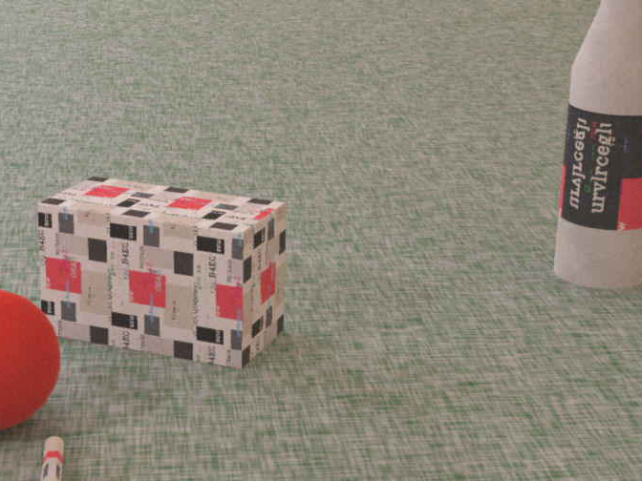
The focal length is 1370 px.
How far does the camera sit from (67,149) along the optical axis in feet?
3.845

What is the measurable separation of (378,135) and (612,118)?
16.89 inches

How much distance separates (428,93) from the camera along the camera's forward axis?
1.441 m

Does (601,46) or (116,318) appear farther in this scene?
(601,46)

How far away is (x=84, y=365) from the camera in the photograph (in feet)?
2.437

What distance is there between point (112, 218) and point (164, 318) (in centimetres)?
6.2

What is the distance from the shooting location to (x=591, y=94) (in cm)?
85.2

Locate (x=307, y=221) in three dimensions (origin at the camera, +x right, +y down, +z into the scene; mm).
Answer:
(-10, -14, 1000)

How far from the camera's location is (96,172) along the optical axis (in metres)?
1.107

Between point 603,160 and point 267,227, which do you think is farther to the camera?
point 603,160

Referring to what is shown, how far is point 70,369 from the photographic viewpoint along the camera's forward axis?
2.416 ft

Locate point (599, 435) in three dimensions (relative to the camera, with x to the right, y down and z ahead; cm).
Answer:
(13.9, 9.7, 68.0)

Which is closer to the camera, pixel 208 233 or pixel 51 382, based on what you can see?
pixel 51 382

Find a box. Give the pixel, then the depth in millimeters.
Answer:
(163,269), 741 millimeters

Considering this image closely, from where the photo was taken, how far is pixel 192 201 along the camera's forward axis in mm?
768

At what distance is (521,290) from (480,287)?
0.086 ft

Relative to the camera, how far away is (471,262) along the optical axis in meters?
0.924

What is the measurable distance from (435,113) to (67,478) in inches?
31.47
